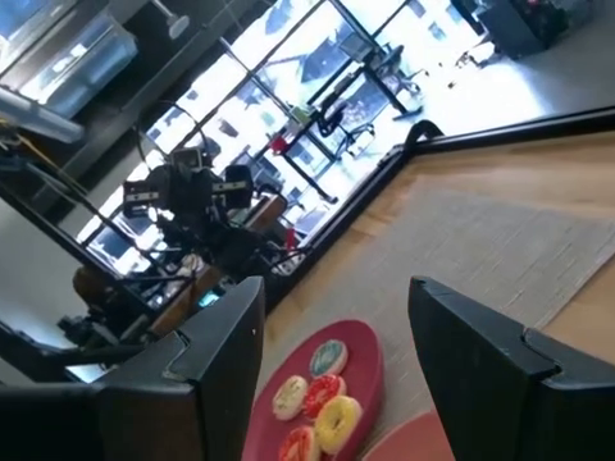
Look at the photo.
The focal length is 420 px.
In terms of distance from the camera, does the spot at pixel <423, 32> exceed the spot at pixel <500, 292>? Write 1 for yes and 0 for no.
1
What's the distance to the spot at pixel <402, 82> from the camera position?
It's 4.37 m away.
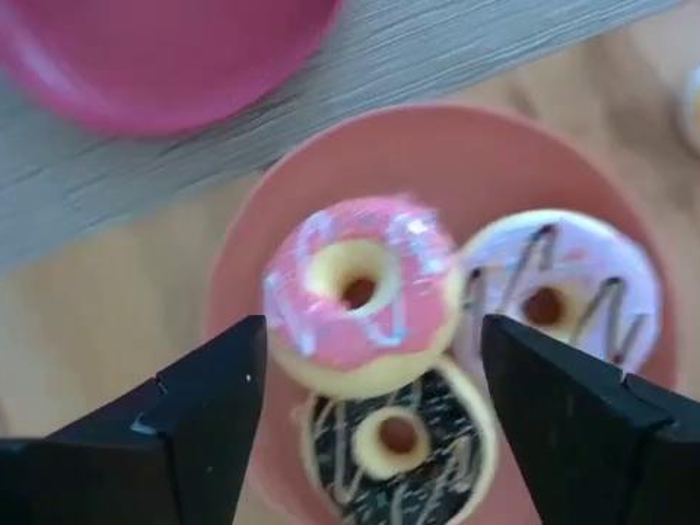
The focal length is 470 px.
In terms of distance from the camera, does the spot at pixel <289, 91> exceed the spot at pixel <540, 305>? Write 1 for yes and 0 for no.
1
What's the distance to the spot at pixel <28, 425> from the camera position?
It's 0.25 m away.
